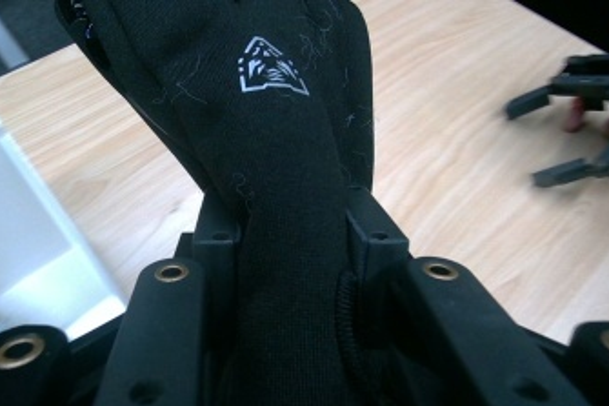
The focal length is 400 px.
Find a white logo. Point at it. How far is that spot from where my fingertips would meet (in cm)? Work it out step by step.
Where the fingertips would meet: pixel (275, 201), depth ≈ 10.8 cm
White logo: pixel (269, 68), depth ≈ 9.4 cm
Ahead = object depth - fingertip depth = 9.4 - 10.8 = -1.4 cm
Right of the fingertips ≈ -0.2 cm
Down from the fingertips ≈ -3.1 cm
Straight-line distance = √(ahead² + right² + down²) = √((-1.4)² + (-0.2)² + (-3.1)²) = 3.4 cm
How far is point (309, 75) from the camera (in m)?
0.099
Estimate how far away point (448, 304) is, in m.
0.067
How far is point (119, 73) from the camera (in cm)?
10.5
